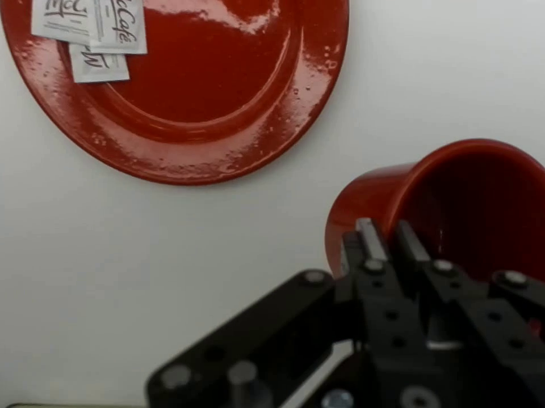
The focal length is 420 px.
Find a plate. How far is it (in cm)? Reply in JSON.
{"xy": [214, 153], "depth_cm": 36.2}
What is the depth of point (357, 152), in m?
0.37
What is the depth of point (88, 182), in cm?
38.0
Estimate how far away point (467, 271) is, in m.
0.24
